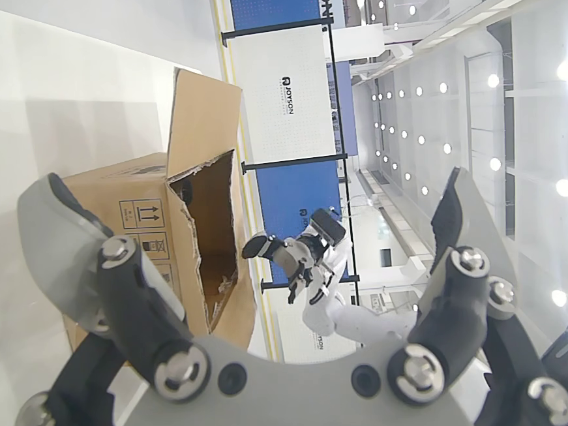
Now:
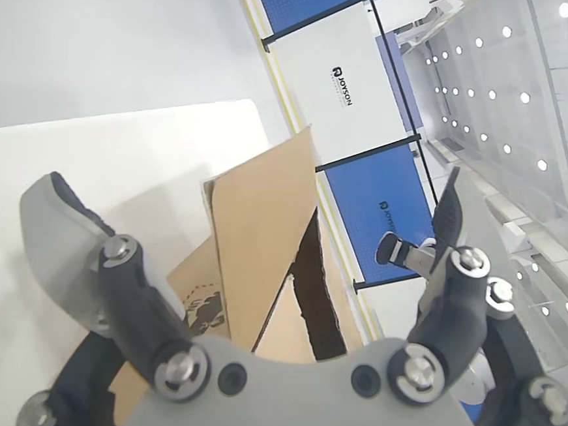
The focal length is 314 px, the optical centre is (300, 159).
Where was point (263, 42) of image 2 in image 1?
[223, 35]
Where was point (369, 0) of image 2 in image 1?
[327, 25]
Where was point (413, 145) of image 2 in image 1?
[340, 167]
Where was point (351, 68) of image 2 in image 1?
[299, 81]
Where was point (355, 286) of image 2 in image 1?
[262, 285]
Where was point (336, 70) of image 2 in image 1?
[285, 80]
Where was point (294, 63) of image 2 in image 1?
[249, 63]
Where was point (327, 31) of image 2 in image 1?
[285, 42]
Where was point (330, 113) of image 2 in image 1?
[273, 118]
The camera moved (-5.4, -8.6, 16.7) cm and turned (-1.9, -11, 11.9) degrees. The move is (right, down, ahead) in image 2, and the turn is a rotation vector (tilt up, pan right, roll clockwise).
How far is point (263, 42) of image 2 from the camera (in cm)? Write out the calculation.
Same point in image 1: (223, 35)
Lens distortion: small
Without the rotation = (223, 35) rotated by (1.9, 11, -11.9) degrees = (260, 40)
Shift in x = 260 - 263 = -3 px, too small to triangulate
Estimated depth ≈ 308.4 cm
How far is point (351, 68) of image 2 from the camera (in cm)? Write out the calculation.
Same point in image 1: (299, 81)
Lens distortion: small
Without the rotation = (299, 81) rotated by (1.9, 11, -11.9) degrees = (342, 64)
Shift in x = 342 - 351 = -9 px, too small to triangulate
Estimated depth ≈ 294.5 cm
